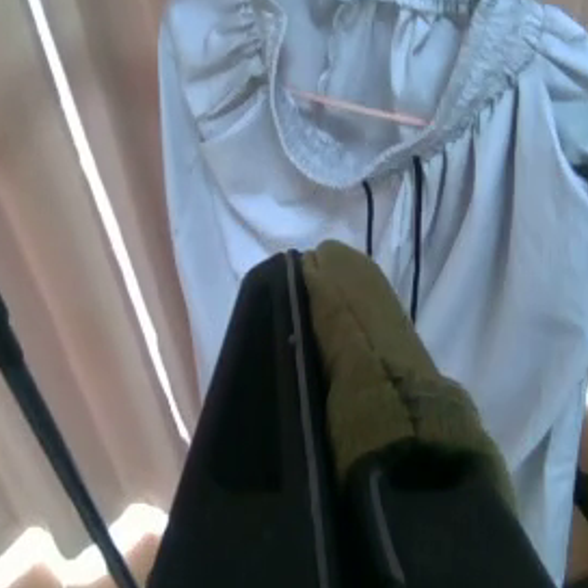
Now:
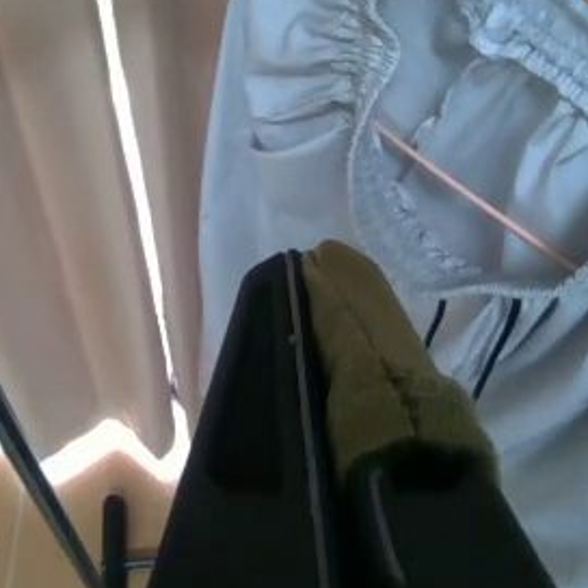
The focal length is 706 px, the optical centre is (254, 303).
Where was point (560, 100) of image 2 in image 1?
[400, 10]
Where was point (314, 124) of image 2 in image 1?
[243, 106]
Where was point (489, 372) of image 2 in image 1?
[421, 238]
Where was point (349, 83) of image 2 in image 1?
[258, 59]
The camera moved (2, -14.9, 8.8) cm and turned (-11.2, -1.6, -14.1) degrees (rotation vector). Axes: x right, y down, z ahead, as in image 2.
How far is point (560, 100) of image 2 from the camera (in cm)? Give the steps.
In image 1: (400, 10)
Lens distortion: small
Corrected for the turn = (400, 10) rotated by (11.2, 1.6, 14.1) degrees = (530, -116)
Disparity in y = -116 - 100 = -216 px
Pixels from centre = -116 - 303 = -419 px
Depth = (focal length * move down - pixels from centre * move ahead) / disparity = (706 * (-14.9) - (-419) * 8.8) / (-216) = (-10519.4 - (-3687.2)) / (-216) = -6832.2 / (-216) = 31.6 cm
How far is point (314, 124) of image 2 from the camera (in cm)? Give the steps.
In image 1: (243, 106)
Lens distortion: small
Corrected for the turn = (243, 106) rotated by (11.2, 1.6, 14.1) degrees = (333, -46)
Disparity in y = -46 - 124 = -170 px
Pixels from centre = -46 - 303 = -349 px
Depth = (focal length * move down - pixels from centre * move ahead) / disparity = (706 * (-14.9) - (-349) * 8.8) / (-170) = (-10519.4 - (-3071.2)) / (-170) = -7448.2 / (-170) = 43.8 cm
